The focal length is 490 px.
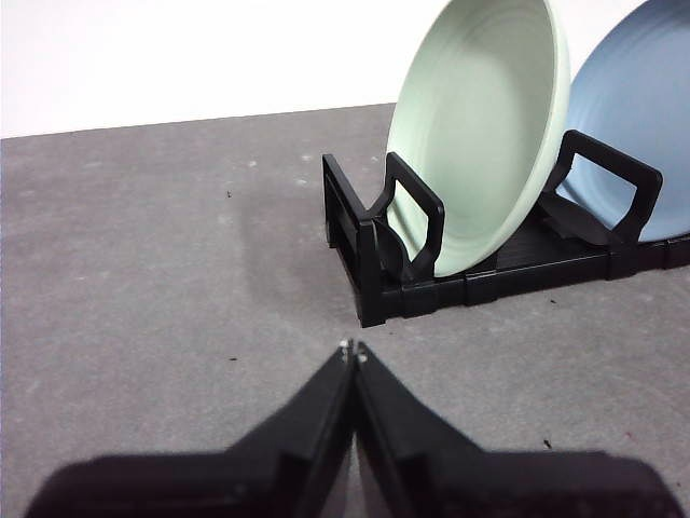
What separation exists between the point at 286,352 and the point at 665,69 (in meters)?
0.366

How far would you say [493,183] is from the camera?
31.7cm

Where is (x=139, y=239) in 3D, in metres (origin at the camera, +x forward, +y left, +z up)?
(0.425, 0.185, 0.018)

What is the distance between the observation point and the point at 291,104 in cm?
73.4

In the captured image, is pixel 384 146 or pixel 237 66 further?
pixel 237 66

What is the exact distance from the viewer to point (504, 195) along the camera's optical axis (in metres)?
0.302

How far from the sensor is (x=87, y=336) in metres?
0.321

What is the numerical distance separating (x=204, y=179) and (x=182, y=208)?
0.068 m

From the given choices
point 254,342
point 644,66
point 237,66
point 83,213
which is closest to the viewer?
point 254,342

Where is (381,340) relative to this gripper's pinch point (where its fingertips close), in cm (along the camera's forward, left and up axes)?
(18.9, -1.7, -2.2)

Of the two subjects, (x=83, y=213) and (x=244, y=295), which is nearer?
(x=244, y=295)

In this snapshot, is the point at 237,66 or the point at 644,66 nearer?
the point at 644,66

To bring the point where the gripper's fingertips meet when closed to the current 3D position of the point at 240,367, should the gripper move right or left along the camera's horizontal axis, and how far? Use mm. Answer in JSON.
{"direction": "left", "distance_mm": 68}

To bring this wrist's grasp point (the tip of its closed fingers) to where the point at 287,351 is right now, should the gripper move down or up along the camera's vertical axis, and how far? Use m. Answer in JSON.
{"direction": "down", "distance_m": 0.028}

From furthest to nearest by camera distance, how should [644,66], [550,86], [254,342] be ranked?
[644,66], [254,342], [550,86]

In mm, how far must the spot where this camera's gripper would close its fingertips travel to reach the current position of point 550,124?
184

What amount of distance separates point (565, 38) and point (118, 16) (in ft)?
1.946

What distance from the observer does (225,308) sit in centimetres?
34.3

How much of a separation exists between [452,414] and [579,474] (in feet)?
0.716

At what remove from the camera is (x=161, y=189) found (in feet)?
1.671

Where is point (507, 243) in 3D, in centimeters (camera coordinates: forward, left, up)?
(39.7, -12.5, 1.3)

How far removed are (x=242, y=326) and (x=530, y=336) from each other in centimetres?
18.7

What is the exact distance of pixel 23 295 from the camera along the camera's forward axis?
0.359m

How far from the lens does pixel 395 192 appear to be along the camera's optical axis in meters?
0.398

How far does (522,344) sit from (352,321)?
0.109 meters

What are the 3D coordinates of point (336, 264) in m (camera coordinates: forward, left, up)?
(0.386, 0.013, -0.004)

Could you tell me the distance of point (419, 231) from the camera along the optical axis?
1.242 ft
